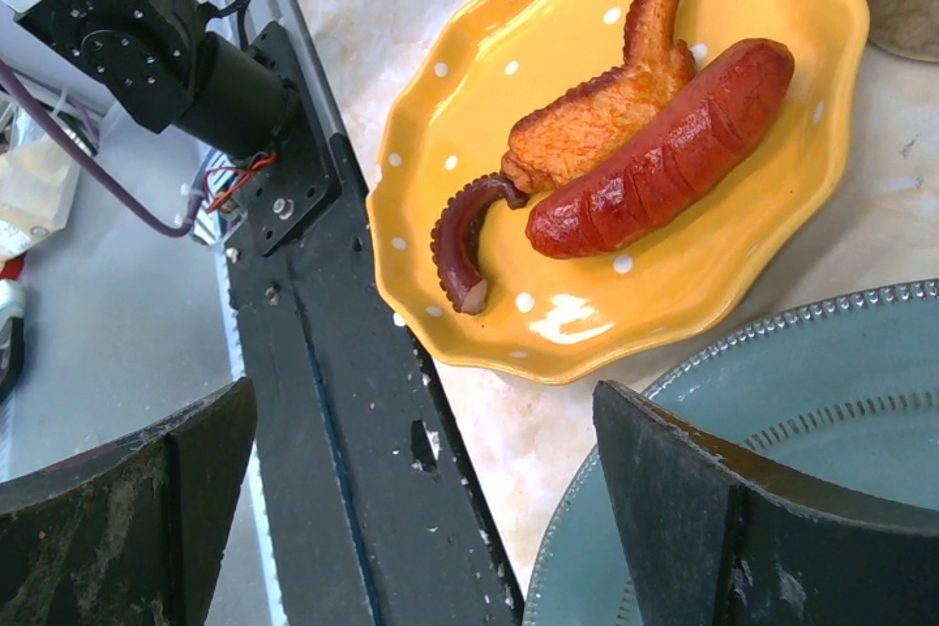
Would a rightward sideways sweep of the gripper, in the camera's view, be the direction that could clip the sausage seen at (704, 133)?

yes

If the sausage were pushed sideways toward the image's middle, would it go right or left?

left

